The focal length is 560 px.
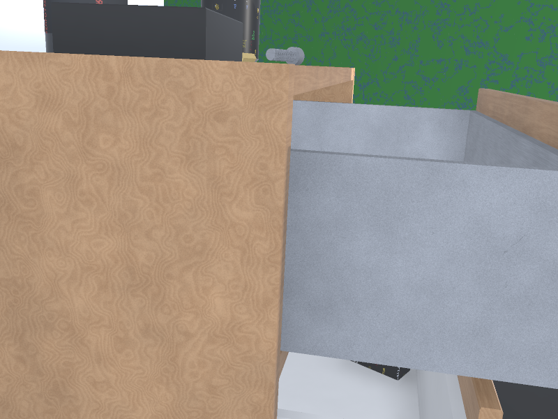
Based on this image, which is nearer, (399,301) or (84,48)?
(399,301)

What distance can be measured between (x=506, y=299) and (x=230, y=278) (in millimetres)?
141

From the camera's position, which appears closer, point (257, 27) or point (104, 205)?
point (104, 205)

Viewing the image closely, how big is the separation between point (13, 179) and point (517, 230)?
0.854 feet

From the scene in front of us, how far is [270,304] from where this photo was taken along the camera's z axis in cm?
28.3

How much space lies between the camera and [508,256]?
0.911 feet

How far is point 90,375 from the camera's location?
1.034 feet

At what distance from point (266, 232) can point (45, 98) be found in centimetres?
13.0

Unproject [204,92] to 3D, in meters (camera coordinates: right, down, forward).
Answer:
(-0.035, -0.055, 0.263)

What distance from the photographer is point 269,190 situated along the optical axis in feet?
0.882

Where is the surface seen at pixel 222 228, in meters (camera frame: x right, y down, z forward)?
(-0.028, 0.009, 0.278)

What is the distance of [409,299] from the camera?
29.3 cm

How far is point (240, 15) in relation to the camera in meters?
0.597

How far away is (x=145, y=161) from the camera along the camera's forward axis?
0.278m

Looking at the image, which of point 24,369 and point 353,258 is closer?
point 353,258

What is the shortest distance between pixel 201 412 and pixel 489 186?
19.4 centimetres

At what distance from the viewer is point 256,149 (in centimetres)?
26.5
